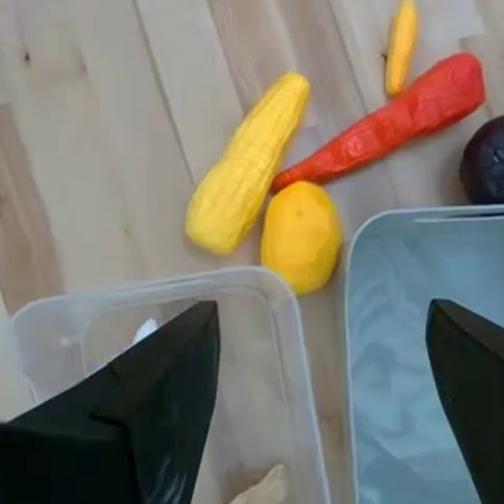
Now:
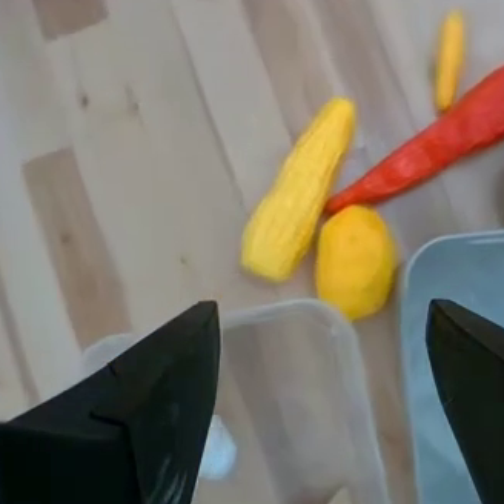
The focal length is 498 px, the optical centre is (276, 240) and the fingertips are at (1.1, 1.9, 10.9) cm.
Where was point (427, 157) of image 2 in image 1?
[376, 138]
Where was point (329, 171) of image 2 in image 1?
[280, 144]
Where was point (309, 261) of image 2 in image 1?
[255, 233]
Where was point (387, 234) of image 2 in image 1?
[334, 211]
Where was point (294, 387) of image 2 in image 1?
[234, 360]
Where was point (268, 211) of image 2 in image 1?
[215, 181]
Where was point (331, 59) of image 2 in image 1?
[286, 34]
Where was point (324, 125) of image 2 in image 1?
[278, 97]
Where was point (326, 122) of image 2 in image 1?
[279, 94]
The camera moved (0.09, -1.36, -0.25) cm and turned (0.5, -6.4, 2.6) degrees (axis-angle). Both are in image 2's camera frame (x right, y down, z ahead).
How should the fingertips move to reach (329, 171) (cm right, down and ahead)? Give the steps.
Same point in image 1: (280, 144)
Lens distortion: small
With the camera's turn undone = (280, 144) rotated by (-0.5, 6.4, -2.6) degrees = (332, 147)
Disparity in y = 147 - 171 = -24 px
Pixels from centre = 147 - 240 = -93 px
Depth = (focal length * move down - pixels from centre * move ahead) / disparity = (498 * (-1.36) - (-93) * (-0.25)) / (-24) = (-677.28 - 23.25) / (-24) = -700.53 / (-24) = 29.2 cm
Right of the camera = (x - centre x) * depth / focal length = (329 - 276) * 29.2 / 498 = 3.1 cm
Down from the camera = (y - centre y) * depth / focal length = (171 - 240) * 29.2 / 498 = -4.0 cm
Offset = (right, down, depth) - fingertips = (3.1, -4.0, 29.2) - (1.1, 1.9, 10.9) = (2.0, -5.9, 18.3) cm
Between the fingers? no
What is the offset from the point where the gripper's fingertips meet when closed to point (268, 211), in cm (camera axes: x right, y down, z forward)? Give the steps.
Same point in image 1: (215, 181)
Lens distortion: small
With the camera's turn undone = (215, 181) rotated by (-0.5, 6.4, -2.6) degrees = (268, 187)
Disparity in y = 187 - 211 = -24 px
Pixels from centre = 187 - 240 = -53 px
Depth = (focal length * move down - pixels from centre * move ahead) / disparity = (498 * (-1.36) - (-53) * (-0.25)) / (-24) = (-677.28 - 13.25) / (-24) = -690.53 / (-24) = 28.8 cm
Right of the camera = (x - centre x) * depth / focal length = (268 - 276) * 28.8 / 498 = -0.5 cm
Down from the camera = (y - centre y) * depth / focal length = (211 - 240) * 28.8 / 498 = -1.7 cm
Offset = (right, down, depth) - fingertips = (-0.5, -1.7, 28.8) - (1.1, 1.9, 10.9) = (-1.6, -3.6, 17.9) cm
Between the fingers? no
